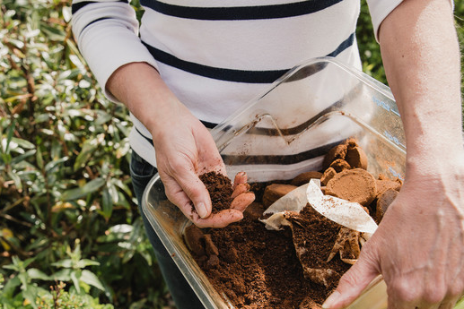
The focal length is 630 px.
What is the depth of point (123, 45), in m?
0.823
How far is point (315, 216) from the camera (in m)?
0.671
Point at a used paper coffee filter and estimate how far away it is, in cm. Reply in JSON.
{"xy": [320, 206], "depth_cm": 66.4}
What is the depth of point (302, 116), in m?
0.818
